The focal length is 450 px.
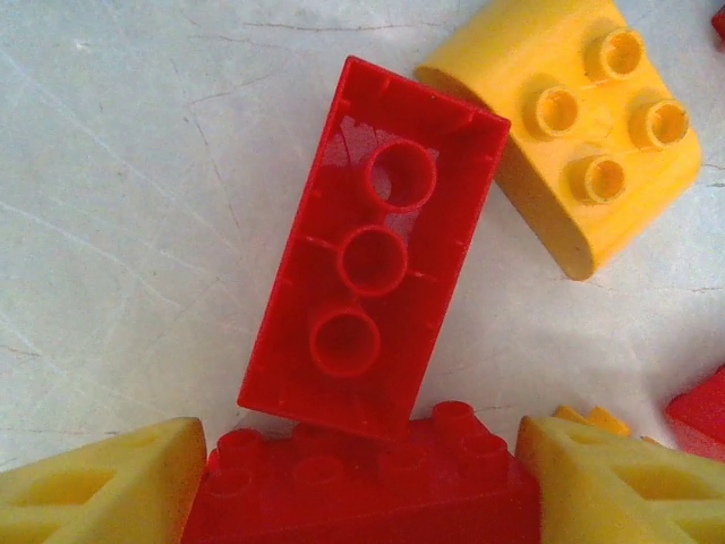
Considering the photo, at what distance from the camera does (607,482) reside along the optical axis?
6.4 centimetres

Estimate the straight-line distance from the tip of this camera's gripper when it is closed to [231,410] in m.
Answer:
0.031

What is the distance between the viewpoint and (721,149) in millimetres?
112

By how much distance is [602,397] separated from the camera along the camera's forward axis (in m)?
0.116

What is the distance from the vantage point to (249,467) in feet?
0.281

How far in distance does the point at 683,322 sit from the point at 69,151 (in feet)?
0.500

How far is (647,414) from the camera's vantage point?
0.389 ft

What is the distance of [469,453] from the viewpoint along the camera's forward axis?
3.29 inches

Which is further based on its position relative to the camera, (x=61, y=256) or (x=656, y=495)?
(x=61, y=256)

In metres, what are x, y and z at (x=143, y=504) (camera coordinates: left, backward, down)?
(0.033, -0.068, 0.036)

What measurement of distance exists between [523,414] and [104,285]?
10.4cm

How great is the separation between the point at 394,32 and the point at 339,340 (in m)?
0.068

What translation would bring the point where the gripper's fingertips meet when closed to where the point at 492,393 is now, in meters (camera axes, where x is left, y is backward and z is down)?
(-0.033, -0.018, -0.005)

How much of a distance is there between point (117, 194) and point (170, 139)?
0.016m

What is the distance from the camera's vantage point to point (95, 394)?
0.318ft

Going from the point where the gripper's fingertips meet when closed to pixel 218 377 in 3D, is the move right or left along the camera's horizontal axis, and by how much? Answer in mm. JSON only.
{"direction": "left", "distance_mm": 32}

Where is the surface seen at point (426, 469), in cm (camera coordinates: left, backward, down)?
(-1.3, -8.4, 3.7)

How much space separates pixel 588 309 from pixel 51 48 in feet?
0.437

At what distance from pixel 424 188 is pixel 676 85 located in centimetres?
7.7

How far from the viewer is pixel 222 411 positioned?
102mm

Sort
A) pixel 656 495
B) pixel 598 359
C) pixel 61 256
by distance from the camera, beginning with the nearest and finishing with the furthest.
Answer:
pixel 656 495 → pixel 61 256 → pixel 598 359

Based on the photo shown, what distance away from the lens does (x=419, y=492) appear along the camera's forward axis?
0.257ft

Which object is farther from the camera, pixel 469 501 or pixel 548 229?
pixel 548 229

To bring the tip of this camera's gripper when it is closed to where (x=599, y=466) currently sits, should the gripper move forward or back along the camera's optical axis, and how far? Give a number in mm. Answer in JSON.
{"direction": "back", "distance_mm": 25}

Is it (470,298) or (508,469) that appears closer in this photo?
(508,469)

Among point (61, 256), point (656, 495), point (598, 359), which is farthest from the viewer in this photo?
point (598, 359)

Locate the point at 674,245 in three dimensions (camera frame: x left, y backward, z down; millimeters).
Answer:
(-82, -113, -7)
